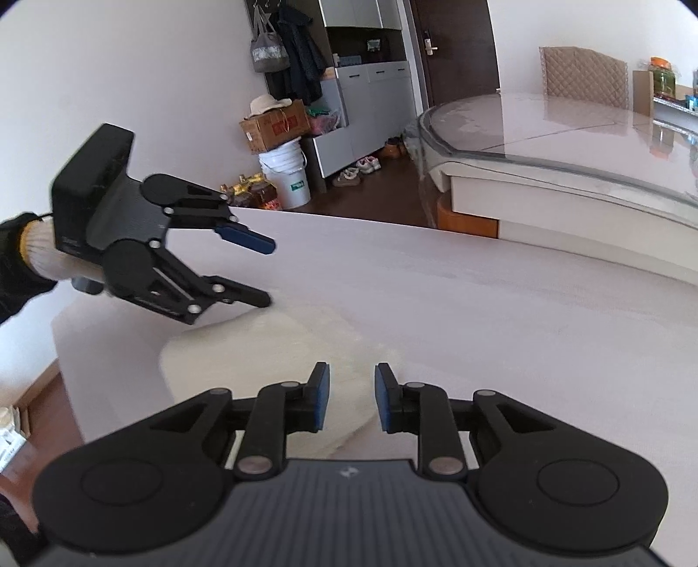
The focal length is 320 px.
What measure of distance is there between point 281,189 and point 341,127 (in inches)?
28.09

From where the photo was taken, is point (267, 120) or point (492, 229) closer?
point (492, 229)

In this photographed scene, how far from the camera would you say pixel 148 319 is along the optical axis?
336 millimetres

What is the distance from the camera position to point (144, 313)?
13.69 inches

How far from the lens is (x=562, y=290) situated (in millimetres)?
240

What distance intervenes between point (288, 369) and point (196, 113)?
206.2cm

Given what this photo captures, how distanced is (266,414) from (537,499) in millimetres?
68

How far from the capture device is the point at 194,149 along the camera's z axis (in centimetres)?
170.6

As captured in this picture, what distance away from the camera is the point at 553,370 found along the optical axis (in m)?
0.186

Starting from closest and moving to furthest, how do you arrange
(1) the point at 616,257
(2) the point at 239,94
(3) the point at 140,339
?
(1) the point at 616,257, (3) the point at 140,339, (2) the point at 239,94

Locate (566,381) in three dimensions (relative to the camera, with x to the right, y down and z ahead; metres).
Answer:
(0.145, 0.057, 0.176)

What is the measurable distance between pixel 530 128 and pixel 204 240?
0.515 metres

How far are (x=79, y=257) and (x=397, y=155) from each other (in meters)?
2.887

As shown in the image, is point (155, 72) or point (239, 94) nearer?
point (155, 72)

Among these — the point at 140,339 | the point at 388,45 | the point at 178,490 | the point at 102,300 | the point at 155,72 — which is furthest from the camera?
the point at 388,45

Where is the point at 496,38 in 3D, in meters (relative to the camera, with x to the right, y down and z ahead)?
(0.745, -1.305, 1.112)

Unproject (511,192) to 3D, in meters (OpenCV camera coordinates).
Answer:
(0.152, -0.098, 0.266)

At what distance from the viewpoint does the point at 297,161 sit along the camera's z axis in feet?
6.728

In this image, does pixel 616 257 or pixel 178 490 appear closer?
pixel 178 490

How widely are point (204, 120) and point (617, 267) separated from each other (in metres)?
2.164

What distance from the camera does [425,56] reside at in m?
2.664

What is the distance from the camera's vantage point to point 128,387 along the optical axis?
250mm

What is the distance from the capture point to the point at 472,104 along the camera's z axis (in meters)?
0.546
